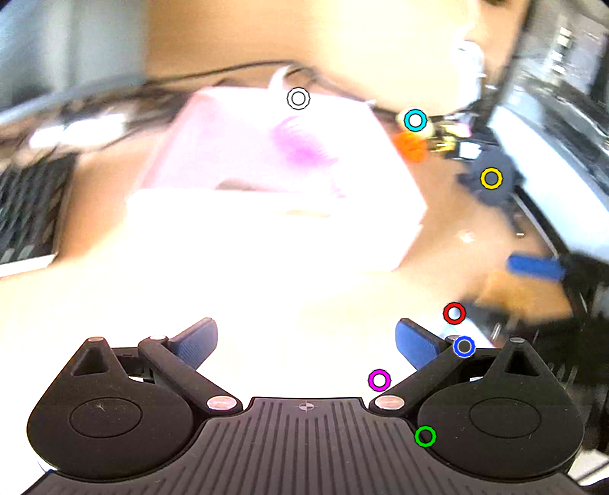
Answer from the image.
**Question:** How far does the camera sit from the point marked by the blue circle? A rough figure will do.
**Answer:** 3 inches

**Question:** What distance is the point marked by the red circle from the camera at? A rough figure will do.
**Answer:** 7 inches

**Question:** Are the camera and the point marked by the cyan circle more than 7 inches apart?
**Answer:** yes

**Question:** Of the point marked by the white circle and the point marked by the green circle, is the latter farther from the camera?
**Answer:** no

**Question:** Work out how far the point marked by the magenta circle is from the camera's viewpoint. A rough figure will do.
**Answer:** 7 inches

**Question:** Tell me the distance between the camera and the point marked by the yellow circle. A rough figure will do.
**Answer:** 12 inches

